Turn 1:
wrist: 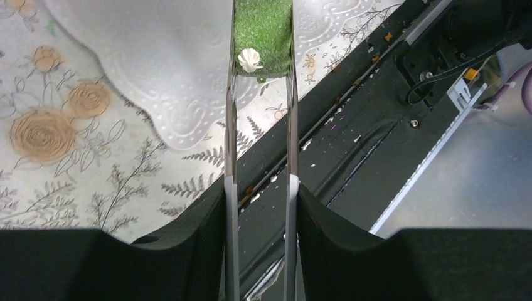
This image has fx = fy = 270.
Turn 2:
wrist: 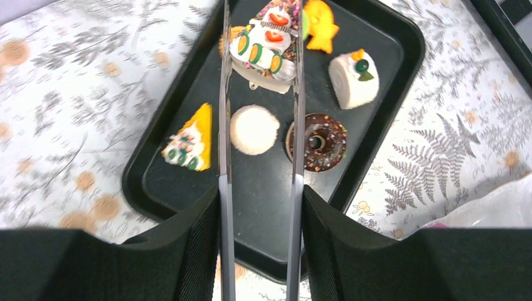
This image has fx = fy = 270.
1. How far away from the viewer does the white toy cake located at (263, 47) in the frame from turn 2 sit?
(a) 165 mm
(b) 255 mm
a
